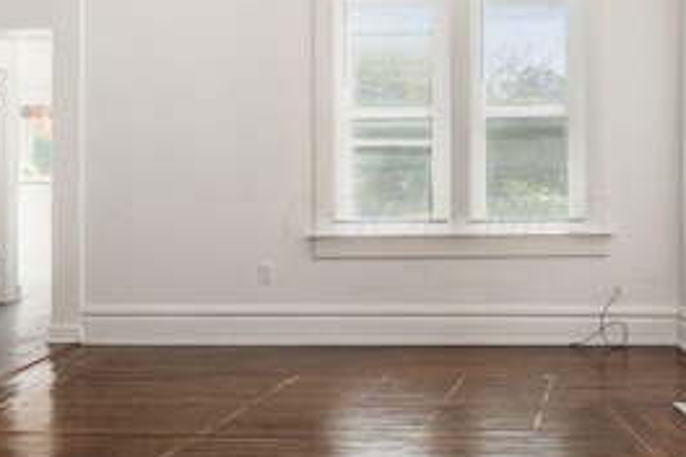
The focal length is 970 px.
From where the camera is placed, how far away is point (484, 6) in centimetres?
614

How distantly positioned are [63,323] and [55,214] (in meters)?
0.70

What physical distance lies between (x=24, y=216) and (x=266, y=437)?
22.7 feet

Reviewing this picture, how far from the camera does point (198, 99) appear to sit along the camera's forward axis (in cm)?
629

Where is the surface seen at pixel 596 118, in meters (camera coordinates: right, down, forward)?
(1.61, -0.70, 6.00)

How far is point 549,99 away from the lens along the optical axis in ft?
20.1

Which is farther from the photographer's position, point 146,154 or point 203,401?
point 146,154

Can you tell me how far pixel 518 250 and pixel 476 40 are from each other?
138 cm

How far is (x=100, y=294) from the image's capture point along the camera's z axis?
20.9ft

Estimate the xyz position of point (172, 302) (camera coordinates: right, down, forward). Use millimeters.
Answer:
(-1071, 472, 6343)

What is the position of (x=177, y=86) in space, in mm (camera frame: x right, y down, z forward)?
(-1035, -906, 6303)

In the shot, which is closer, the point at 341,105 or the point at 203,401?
the point at 203,401

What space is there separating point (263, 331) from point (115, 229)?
1145 millimetres

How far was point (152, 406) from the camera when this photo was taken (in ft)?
15.0

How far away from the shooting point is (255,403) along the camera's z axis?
4.55 metres

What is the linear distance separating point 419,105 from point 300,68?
2.62 feet

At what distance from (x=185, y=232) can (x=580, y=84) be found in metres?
2.70

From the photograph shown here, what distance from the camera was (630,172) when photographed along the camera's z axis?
6007mm

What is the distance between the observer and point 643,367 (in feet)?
17.2

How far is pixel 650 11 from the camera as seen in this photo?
19.6 feet
